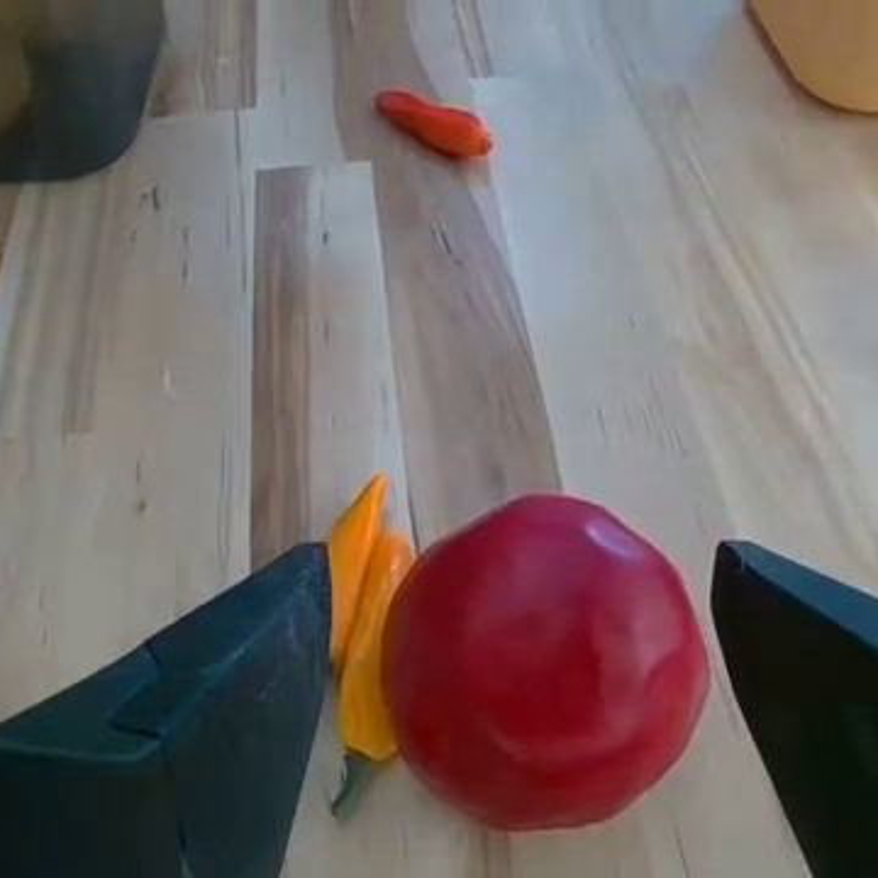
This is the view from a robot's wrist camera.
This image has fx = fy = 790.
Estimate the red fruit at (x=540, y=659)'s real width, not how big it looks in the image. Report lengths in metres. Roughly is fine.
=> about 0.06 m
